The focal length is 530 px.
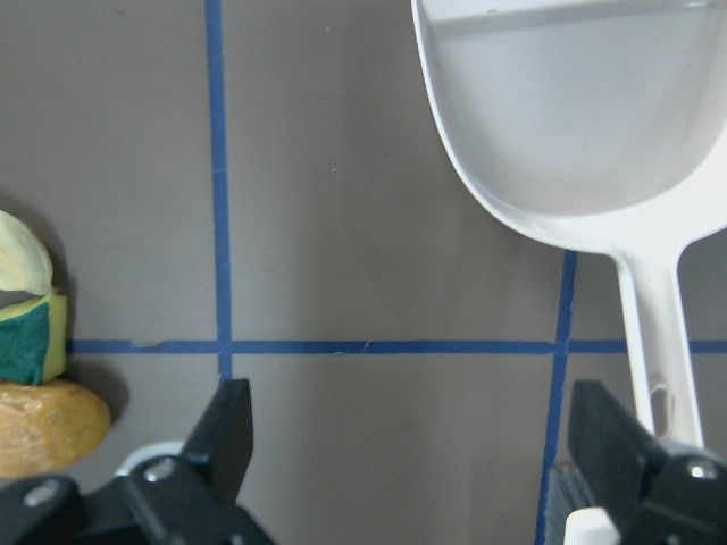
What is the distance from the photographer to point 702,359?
1.228 feet

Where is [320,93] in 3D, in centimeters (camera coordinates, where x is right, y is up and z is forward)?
(-3.1, 11.6, 34.2)

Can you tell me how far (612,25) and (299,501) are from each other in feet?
1.281

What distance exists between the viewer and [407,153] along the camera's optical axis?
350 mm

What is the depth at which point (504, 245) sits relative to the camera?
359mm

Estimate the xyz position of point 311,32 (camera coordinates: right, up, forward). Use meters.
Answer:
(-0.036, 0.153, 0.336)

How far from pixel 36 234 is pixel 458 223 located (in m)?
0.276

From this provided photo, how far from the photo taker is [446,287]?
1.185ft

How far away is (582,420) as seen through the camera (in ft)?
0.425

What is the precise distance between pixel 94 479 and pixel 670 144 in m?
0.461

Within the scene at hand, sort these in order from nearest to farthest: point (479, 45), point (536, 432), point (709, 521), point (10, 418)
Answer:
point (709, 521) → point (10, 418) → point (479, 45) → point (536, 432)

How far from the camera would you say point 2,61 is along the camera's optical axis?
324 mm

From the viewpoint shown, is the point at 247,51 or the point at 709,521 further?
the point at 247,51

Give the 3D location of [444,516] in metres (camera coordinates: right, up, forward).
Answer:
(0.055, -0.178, 0.381)

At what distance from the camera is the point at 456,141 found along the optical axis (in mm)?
350

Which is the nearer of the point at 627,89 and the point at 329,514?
the point at 627,89

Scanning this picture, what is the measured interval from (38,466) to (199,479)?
0.936ft

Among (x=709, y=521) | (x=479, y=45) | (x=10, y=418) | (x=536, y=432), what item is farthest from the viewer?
(x=536, y=432)

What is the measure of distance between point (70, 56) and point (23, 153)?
0.226ft

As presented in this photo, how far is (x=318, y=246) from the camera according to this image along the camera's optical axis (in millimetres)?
354

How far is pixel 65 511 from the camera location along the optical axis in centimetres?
9.0

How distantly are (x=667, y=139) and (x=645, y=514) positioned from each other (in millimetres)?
332

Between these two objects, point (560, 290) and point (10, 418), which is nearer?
point (10, 418)
